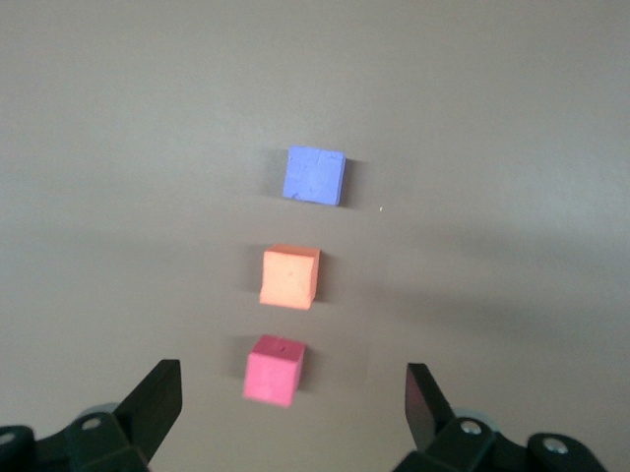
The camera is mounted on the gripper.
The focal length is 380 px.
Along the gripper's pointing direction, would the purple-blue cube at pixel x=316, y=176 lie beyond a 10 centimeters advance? Yes.
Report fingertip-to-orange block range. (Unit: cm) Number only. 27.8
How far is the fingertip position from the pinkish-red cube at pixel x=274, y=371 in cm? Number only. 31.6
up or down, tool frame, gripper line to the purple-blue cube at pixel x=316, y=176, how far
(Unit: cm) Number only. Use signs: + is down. -11.0
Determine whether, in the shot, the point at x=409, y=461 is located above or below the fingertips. Below.
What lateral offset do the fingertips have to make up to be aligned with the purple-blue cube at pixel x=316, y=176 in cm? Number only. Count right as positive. 0.8
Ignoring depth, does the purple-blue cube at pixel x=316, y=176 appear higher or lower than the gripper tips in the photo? Higher.
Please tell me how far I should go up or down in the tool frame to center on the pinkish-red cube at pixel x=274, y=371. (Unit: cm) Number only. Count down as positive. 12.2
